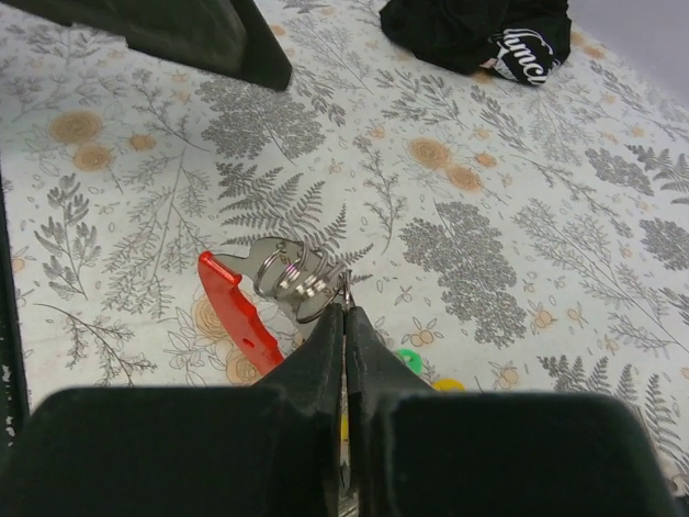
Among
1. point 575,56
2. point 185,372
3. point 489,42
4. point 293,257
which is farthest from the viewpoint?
point 575,56

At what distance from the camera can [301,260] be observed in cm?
15.3

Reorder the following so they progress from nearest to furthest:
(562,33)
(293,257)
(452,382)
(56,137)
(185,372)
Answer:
(293,257) < (185,372) < (452,382) < (56,137) < (562,33)

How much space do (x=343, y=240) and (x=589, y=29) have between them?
21.31 inches

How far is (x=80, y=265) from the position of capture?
28.1 cm

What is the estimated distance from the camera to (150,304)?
0.27 meters

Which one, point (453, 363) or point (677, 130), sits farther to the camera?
point (677, 130)

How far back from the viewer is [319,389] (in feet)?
0.26

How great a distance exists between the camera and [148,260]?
290 mm

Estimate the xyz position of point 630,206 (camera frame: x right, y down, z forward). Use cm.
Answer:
(26.8, -4.8, 39.7)

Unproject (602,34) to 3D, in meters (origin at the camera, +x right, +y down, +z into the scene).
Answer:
(0.360, -0.312, 0.593)

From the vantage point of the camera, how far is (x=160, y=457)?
0.03 m

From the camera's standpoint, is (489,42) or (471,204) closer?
(471,204)

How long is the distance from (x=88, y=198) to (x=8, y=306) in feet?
0.30

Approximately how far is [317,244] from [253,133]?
0.13 m

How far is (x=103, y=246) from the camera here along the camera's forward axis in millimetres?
291

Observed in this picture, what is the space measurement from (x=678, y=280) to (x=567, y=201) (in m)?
0.11

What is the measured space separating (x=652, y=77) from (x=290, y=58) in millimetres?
466

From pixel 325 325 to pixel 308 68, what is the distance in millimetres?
388

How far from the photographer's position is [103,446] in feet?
0.10

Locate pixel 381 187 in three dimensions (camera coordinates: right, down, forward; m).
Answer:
(0.031, -0.060, 0.362)

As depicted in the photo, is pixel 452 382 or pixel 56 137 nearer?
pixel 452 382

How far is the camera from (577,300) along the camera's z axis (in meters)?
0.33
